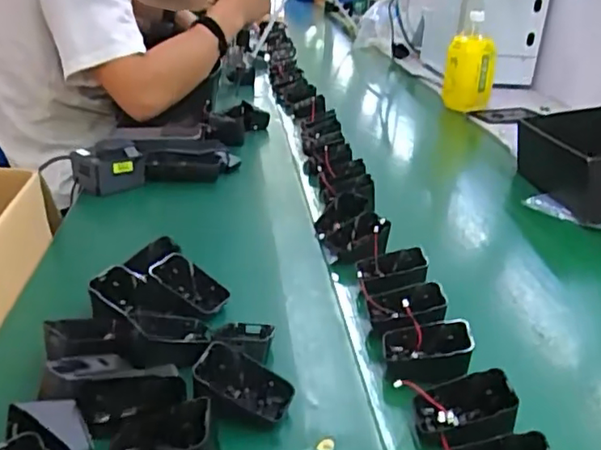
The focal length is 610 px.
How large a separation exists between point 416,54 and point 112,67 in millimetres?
1235

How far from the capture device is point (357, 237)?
0.67 m

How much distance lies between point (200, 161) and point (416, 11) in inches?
48.76

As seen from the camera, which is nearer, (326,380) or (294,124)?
(326,380)

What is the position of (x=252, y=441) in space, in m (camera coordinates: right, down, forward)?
(-0.032, 0.147, 0.416)

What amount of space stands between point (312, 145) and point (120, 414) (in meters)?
0.63

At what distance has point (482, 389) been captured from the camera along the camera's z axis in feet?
1.42

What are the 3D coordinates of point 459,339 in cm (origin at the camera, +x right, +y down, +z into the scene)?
(12.5, 9.0, 47.8)

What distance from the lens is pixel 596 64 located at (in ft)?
4.92

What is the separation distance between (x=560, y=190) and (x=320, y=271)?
0.43 meters

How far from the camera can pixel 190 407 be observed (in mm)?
389

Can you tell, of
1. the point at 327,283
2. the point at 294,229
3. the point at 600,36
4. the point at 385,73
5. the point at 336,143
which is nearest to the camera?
the point at 327,283

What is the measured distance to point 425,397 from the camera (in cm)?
43.7

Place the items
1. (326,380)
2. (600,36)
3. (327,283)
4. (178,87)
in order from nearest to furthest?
(326,380) → (327,283) → (178,87) → (600,36)

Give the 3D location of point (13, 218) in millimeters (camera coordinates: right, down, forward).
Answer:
(-294, -7, 635)

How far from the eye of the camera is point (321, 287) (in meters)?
0.60

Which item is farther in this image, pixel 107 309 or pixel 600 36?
pixel 600 36

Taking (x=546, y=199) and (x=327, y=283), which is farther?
(x=546, y=199)

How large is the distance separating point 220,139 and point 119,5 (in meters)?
0.28

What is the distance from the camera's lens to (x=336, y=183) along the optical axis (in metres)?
0.83

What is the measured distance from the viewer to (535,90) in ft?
5.32

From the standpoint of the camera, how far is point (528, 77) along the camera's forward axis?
5.318 ft

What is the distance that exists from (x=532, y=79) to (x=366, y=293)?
49.73 inches
